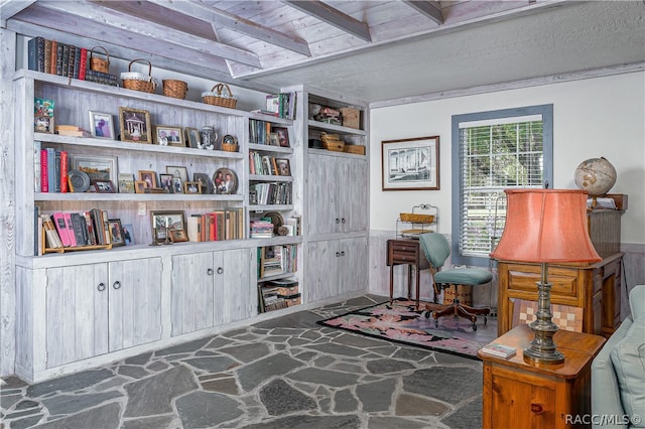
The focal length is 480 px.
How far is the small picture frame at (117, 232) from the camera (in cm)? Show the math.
Edge pixels: (114, 218), (118, 246)
Real span ≈ 23.9 cm
Span in the image = √((118 − 114)² + (246 − 218)²) = 28 px
Distance from the camera = focal length × real span ÷ span in the image = 480 × 23.9 ÷ 28 = 409.7 cm
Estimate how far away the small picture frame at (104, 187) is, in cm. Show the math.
Edge pixels: (94, 187), (114, 187)
Real span ≈ 17.3 cm
Span in the image = 114 − 94 = 20 px
Distance from the camera = focal length × real span ÷ span in the image = 480 × 17.3 ÷ 20 = 415.2 cm
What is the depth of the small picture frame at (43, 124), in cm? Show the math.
Edge pixels: (34, 124), (54, 124)
Real span ≈ 15.1 cm
Span in the image = 54 − 34 = 20 px
Distance from the camera = focal length × real span ÷ span in the image = 480 × 15.1 ÷ 20 = 362.4 cm
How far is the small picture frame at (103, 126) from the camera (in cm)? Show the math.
Edge pixels: (101, 112), (101, 138)
Real span ≈ 21.7 cm
Span in the image = 138 − 112 = 26 px
Distance from the camera = focal length × real span ÷ span in the image = 480 × 21.7 ÷ 26 = 400.6 cm
